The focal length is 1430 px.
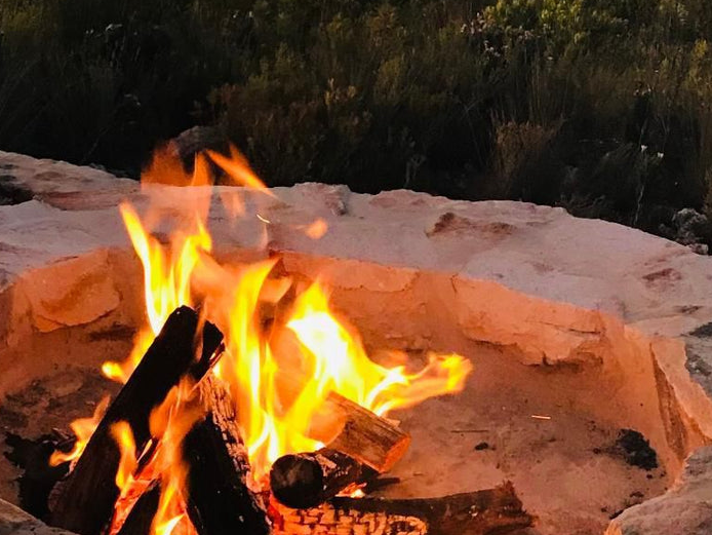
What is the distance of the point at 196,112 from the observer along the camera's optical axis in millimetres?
7003

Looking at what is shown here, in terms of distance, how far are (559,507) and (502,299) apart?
1.81ft

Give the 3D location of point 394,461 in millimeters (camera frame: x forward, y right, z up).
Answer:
(3447, 89, -457)

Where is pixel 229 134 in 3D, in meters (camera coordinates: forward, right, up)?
(6.54, -0.58, 0.61)

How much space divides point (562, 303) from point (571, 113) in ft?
11.8

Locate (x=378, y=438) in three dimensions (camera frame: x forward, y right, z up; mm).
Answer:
(3395, 50, -398)

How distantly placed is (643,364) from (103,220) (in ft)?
4.83

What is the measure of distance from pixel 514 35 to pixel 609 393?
496 centimetres

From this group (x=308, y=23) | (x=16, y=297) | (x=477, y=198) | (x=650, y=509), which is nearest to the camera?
(x=650, y=509)

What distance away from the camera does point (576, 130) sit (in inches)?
276

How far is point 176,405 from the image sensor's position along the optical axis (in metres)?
3.02

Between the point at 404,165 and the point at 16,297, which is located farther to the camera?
the point at 404,165

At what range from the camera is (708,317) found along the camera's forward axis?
3.41 meters

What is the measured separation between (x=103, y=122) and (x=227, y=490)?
13.9 ft

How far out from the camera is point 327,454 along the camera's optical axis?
334 centimetres

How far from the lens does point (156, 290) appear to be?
12.0ft

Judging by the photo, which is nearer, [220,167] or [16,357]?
[16,357]

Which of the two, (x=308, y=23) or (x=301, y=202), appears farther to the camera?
(x=308, y=23)

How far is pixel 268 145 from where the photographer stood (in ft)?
20.8

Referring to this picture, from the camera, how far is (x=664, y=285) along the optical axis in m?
3.60

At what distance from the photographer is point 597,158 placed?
6.63m

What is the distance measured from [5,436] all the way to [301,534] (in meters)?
0.78

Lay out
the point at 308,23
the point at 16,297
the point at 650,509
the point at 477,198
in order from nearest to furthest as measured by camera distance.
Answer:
the point at 650,509
the point at 16,297
the point at 477,198
the point at 308,23
